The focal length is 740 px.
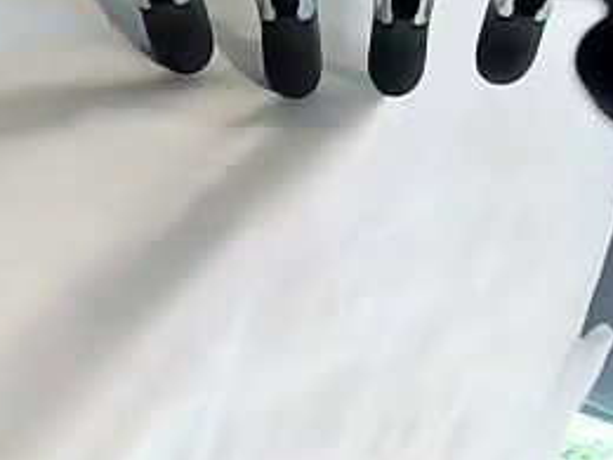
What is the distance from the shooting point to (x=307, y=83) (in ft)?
0.627

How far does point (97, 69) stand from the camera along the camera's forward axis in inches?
6.06

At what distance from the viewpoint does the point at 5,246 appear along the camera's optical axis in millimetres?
147

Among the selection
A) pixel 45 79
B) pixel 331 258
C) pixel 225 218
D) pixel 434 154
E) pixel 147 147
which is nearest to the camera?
pixel 45 79

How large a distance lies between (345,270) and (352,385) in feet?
0.211

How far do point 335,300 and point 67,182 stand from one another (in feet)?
0.459

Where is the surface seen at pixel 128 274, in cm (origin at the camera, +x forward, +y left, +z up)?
(17.6, 4.0, -1.0)

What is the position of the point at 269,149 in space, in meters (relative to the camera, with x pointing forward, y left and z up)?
(0.214, 0.010, 0.023)

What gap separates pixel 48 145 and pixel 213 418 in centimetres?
10.7

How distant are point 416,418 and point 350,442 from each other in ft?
0.299

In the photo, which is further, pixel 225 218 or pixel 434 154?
pixel 434 154

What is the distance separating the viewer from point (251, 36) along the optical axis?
19.3 cm

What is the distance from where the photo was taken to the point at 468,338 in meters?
0.457

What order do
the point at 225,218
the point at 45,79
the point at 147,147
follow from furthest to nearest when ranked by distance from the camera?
the point at 225,218 > the point at 147,147 > the point at 45,79

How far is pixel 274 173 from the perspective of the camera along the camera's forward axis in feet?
0.714

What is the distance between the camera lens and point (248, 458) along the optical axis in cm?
25.0

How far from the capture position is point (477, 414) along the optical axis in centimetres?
54.9

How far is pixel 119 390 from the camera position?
7.25 inches

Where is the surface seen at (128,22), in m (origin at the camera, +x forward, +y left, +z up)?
(0.158, 0.036, 0.042)

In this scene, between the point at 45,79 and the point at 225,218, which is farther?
the point at 225,218

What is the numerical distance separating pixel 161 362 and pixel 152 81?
0.073 meters

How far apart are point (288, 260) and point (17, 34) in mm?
118
